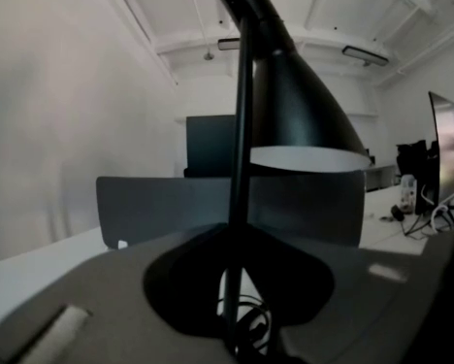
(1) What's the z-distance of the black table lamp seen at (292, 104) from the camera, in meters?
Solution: Depth: 0.098 meters.
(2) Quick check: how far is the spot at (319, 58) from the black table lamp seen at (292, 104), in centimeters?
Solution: Looks like 399.9 centimeters.
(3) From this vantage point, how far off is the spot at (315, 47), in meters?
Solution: Roughly 1.970 meters.
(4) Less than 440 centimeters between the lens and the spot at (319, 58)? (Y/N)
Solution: Y
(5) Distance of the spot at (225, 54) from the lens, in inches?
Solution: 94.6 inches, roughly.
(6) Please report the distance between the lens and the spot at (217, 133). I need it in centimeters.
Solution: That's 49.4 centimeters.
